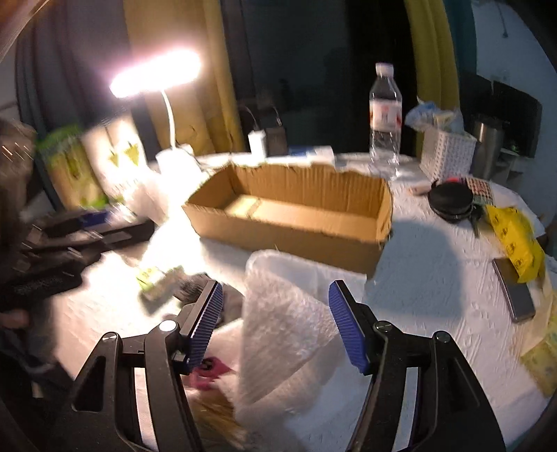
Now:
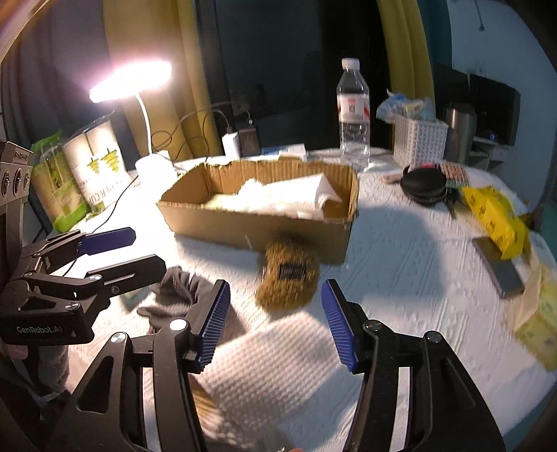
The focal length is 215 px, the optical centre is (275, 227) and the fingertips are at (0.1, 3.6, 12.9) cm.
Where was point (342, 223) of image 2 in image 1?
[377, 243]
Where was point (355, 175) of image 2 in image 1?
[389, 190]
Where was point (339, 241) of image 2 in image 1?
[370, 257]
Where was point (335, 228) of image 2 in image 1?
[368, 247]
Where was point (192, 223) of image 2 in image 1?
[220, 228]
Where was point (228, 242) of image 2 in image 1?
[256, 248]
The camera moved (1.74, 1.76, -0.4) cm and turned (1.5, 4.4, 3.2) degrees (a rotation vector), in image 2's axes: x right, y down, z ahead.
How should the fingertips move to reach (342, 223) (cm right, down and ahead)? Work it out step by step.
In image 1: (377, 243)
Lens distortion: small
Corrected for the turn = (377, 243) rotated by (-1.5, -4.4, -3.2) degrees = (358, 243)
Parallax in y = 243 − 223 = 20 px
Pixels from centre = 243 − 227 = 16 px
Depth = (focal length × move down − pixels from centre × move ahead) / parallax = (215 × 1.76 − 16 × (-0.4)) / 20 = (378.4 − (-6.4)) / 20 = 384.8 / 20 = 19.2 cm
Right of the camera = (x − centre x) × depth / focal length = (342 − 275) × 19.2 / 215 = 6.0 cm
Down from the camera = (y − centre y) × depth / focal length = (223 − 227) × 19.2 / 215 = -0.4 cm
Offset = (right, down, depth) − fingertips = (6.0, -0.4, 19.2) − (0.1, 3.6, 12.9) = (5.9, -4.0, 6.3) cm
Is that point where the fingertips would close? no
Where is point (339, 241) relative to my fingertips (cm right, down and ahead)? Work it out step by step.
In image 1: (370, 257)
Lens distortion: too large to triangulate
Estimated depth ≈ 19.9 cm
Right of the camera ≈ 6.1 cm
Down from the camera ≈ 1.4 cm
Offset = (right, down, depth) − fingertips = (6.1, 1.4, 19.9) − (0.1, 3.6, 12.9) = (6.0, -2.2, 7.0) cm
Is that point where the fingertips would close? no
